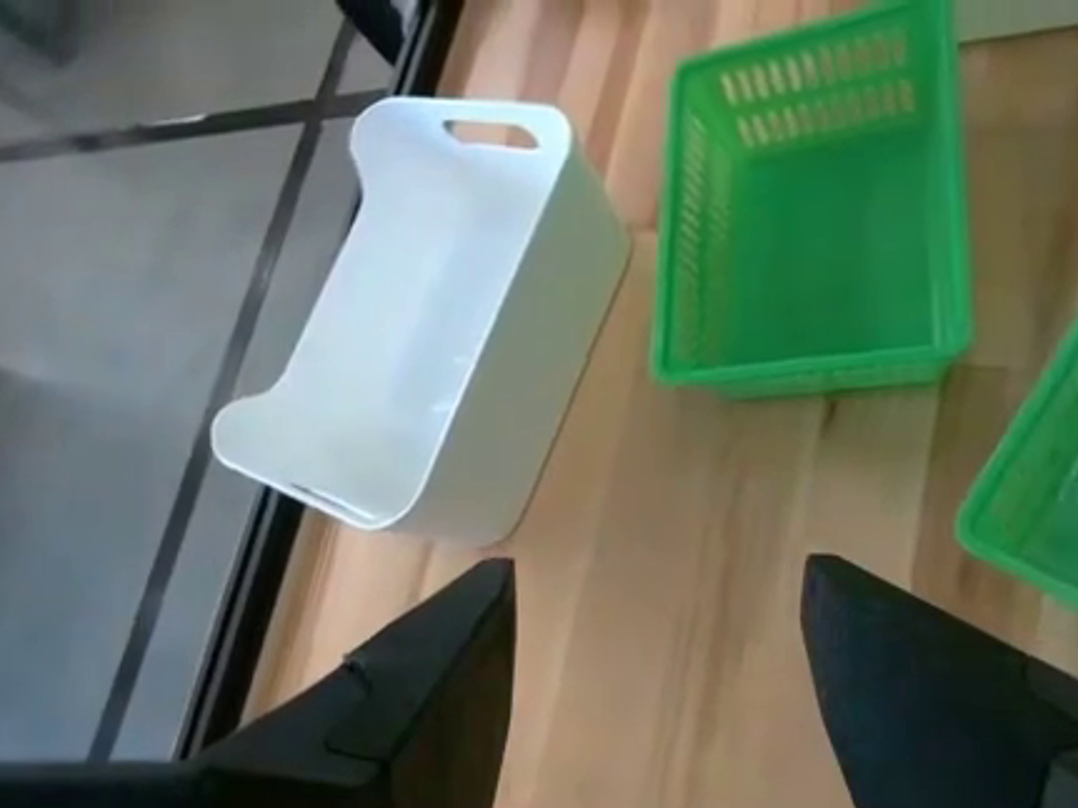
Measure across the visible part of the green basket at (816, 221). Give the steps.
True size ≈ 11.3 cm
Edge pixels: (663, 203), (963, 193)
Size in pixels = sqrt((963 - 663)^2 + (203 - 193)^2) = 300 px
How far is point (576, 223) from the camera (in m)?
0.354
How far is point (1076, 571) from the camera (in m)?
0.276
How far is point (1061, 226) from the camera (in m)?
0.313
